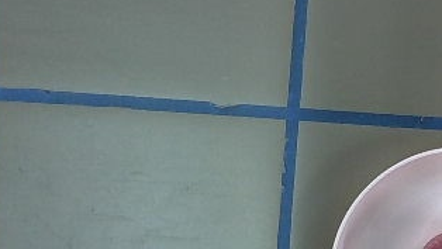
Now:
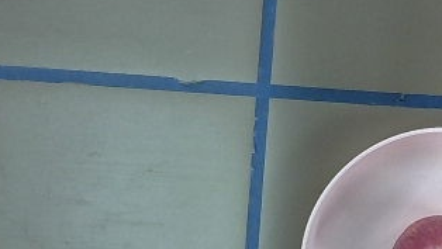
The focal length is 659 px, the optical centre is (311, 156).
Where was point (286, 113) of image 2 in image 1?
[314, 134]
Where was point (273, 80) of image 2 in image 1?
[302, 104]
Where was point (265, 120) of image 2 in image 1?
[294, 141]
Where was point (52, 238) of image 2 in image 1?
out of view
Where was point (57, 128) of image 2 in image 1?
[101, 149]
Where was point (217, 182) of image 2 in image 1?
[250, 199]
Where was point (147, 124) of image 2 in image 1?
[185, 145]
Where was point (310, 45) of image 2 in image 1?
[337, 72]
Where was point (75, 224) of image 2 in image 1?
[116, 239]
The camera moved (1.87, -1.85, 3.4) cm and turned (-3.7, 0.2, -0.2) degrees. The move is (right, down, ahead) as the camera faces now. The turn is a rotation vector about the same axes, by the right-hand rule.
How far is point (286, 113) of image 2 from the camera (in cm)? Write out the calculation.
Match in image 1: (314, 134)
Lens distortion: small
With the camera's turn undone = (314, 134) rotated by (3.7, -0.2, 0.2) degrees = (312, 91)
Disparity in x = 312 - 286 = 26 px
Pixels from centre = 312 - 311 = 1 px
Depth = (focal length * move right - pixels from centre * move ahead) / disparity = (659 * 1.87 - 1 * 3.4) / 26 = (1232.33 - 3.4) / 26 = 1228.93 / 26 = 47.3 cm
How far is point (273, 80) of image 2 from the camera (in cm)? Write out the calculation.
Match in image 1: (302, 104)
Lens distortion: small
With the camera's turn undone = (302, 104) rotated by (3.7, -0.2, 0.2) degrees = (300, 61)
Disparity in x = 300 - 273 = 27 px
Pixels from centre = 300 - 311 = -11 px
Depth = (focal length * move right - pixels from centre * move ahead) / disparity = (659 * 1.87 - (-11) * 3.4) / 27 = (1232.33 - (-37.4)) / 27 = 1269.73 / 27 = 47.0 cm
